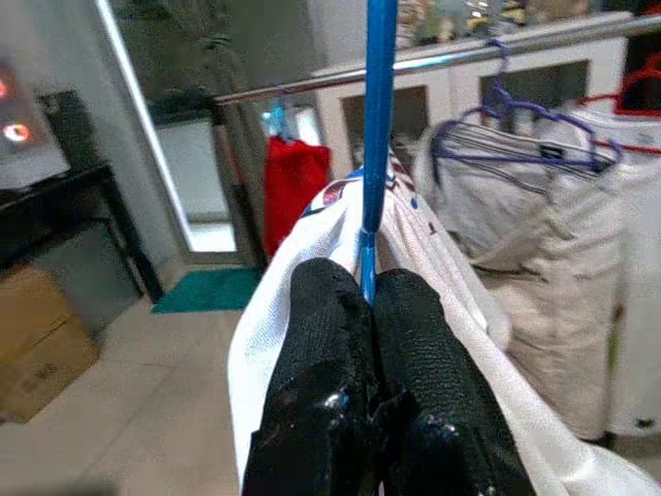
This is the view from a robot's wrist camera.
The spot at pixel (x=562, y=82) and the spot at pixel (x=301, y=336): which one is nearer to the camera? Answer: The spot at pixel (x=301, y=336).
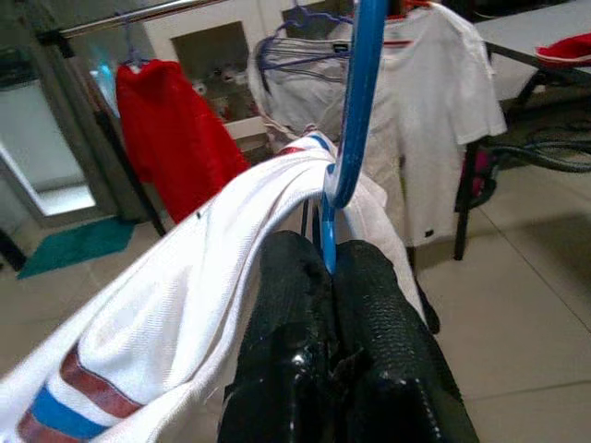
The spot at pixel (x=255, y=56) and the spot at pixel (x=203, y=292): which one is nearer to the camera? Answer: The spot at pixel (x=203, y=292).
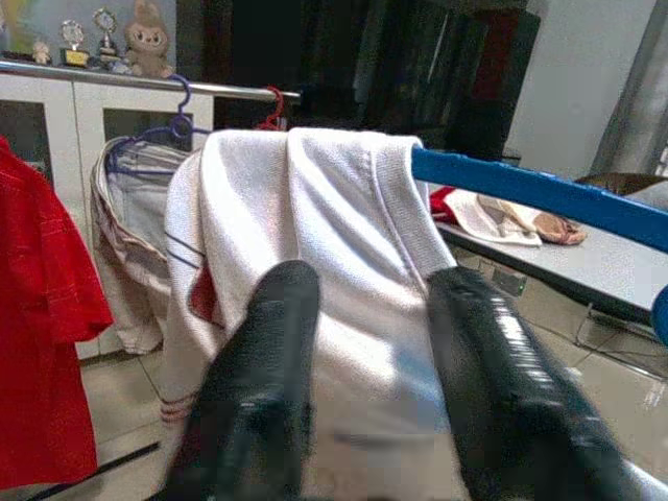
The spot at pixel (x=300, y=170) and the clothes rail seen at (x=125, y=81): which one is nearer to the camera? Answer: The spot at pixel (x=300, y=170).
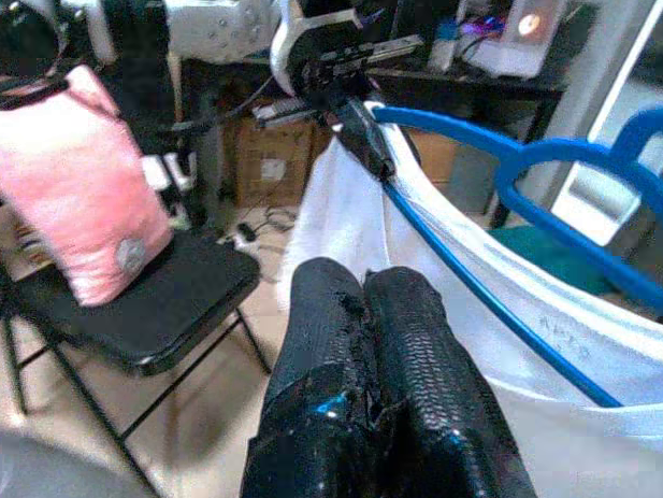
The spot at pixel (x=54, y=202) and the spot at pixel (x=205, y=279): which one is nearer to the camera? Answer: The spot at pixel (x=54, y=202).
